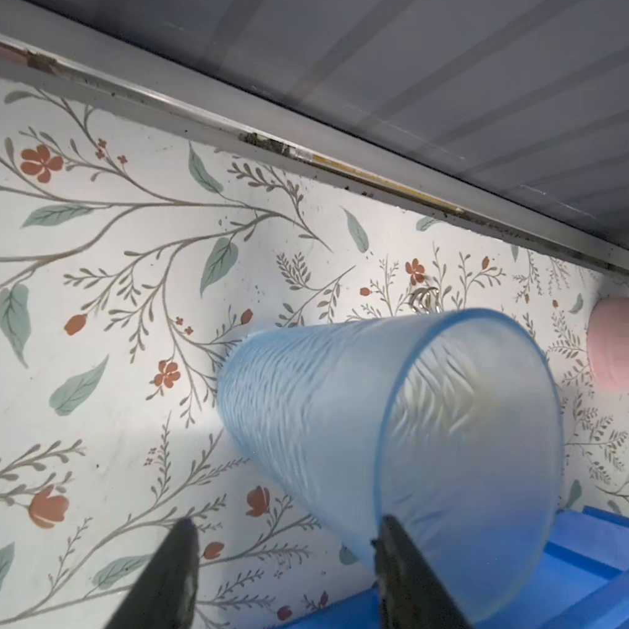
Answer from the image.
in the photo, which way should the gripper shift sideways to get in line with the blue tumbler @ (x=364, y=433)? right
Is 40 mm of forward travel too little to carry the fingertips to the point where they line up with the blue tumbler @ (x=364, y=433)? no
